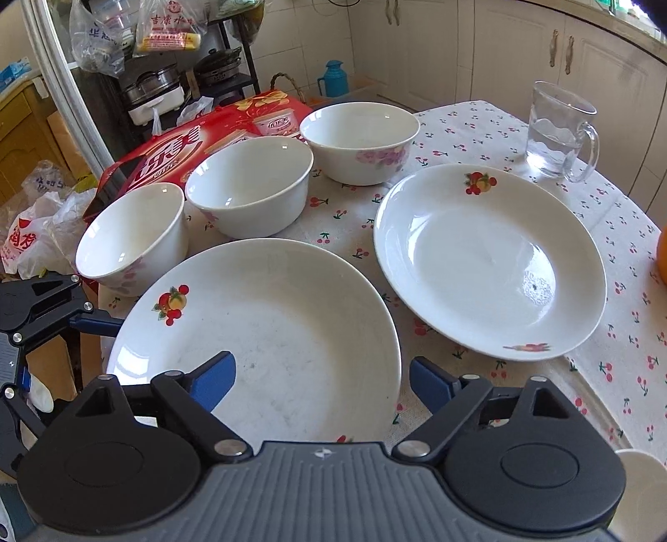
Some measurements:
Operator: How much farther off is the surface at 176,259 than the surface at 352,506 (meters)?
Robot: 0.187
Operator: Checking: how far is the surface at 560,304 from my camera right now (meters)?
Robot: 0.179
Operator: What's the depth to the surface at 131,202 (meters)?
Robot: 0.250
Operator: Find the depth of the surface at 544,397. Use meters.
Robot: 0.072
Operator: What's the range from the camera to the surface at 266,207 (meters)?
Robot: 0.213
